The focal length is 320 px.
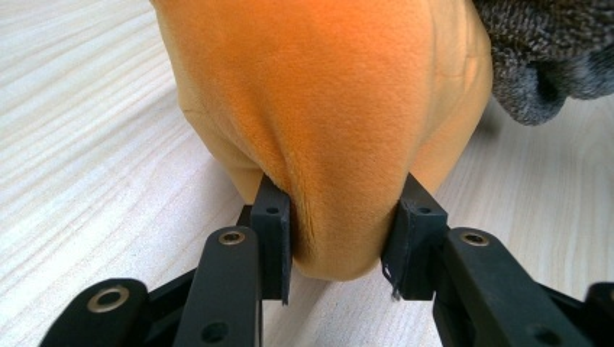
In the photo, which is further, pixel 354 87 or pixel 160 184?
pixel 160 184

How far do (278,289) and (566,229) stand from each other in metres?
0.174

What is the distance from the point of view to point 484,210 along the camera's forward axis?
167mm

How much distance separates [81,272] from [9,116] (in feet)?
0.301

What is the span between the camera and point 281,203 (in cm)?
8.0

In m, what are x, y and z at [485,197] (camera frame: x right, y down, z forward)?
(0.098, 0.013, 0.172)

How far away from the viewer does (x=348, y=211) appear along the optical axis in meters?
0.079

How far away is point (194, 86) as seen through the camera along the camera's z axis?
7.7 centimetres

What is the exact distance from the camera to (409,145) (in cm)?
7.5

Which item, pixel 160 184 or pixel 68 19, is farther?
pixel 68 19

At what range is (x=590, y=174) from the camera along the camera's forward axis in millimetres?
199

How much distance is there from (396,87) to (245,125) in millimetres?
35

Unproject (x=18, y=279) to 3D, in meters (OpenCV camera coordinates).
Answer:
(-0.103, 0.038, 0.111)

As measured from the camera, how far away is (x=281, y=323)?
118mm

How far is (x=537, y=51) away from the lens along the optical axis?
0.450 ft
